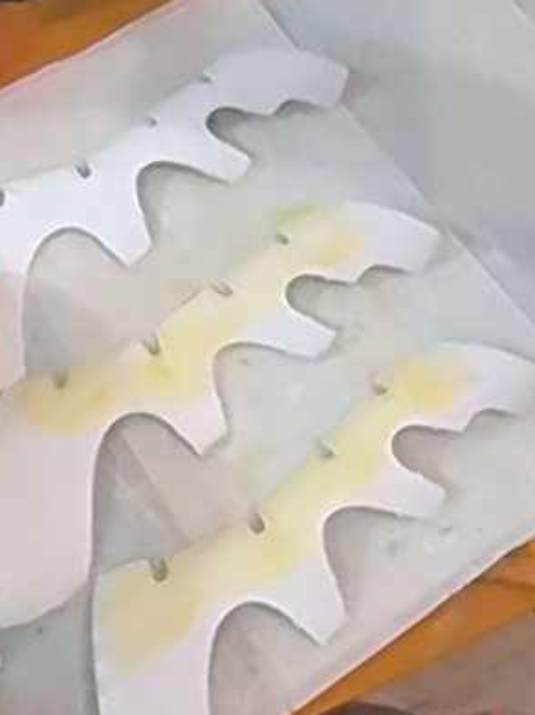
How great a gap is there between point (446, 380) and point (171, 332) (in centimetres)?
10.6

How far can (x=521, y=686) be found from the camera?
1041 mm

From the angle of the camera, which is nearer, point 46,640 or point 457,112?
point 46,640

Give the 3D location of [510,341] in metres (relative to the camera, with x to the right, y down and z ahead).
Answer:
(0.095, -0.006, 0.413)

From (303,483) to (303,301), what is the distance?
0.240 feet

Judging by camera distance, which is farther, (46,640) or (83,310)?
(83,310)

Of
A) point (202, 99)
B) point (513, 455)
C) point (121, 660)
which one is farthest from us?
point (202, 99)

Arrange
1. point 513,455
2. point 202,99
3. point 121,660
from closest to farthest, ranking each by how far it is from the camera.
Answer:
point 121,660
point 513,455
point 202,99

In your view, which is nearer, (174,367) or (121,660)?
(121,660)

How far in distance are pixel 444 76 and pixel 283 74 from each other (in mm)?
73

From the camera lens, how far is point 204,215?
1.415 ft

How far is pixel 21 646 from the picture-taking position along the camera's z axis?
0.367 meters

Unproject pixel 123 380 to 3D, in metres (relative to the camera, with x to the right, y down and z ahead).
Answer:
(-0.054, 0.008, 0.398)

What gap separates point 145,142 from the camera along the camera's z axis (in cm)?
43.7

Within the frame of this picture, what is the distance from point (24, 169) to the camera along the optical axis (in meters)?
0.434

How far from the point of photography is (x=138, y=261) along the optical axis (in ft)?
1.390

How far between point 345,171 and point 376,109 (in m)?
0.036

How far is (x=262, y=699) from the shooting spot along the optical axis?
36.1 centimetres

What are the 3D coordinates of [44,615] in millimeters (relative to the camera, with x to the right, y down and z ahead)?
(-75, 86, 361)

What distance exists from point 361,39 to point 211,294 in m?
0.147

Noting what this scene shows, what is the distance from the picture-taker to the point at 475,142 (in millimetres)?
451

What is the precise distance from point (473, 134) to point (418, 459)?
150 millimetres

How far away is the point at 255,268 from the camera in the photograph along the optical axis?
0.418 m
